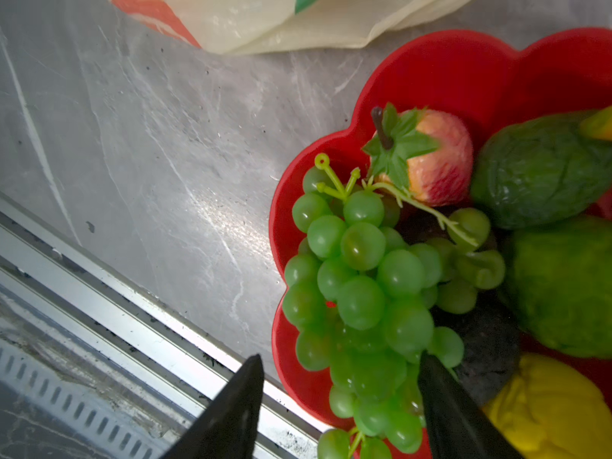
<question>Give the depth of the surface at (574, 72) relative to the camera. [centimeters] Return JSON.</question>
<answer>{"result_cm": 11.4}</answer>
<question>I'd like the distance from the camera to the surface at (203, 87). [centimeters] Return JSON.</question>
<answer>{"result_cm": 19.2}</answer>
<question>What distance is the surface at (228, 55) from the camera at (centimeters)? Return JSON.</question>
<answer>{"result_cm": 18.6}</answer>
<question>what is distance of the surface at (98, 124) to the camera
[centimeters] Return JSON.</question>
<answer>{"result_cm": 21.0}</answer>
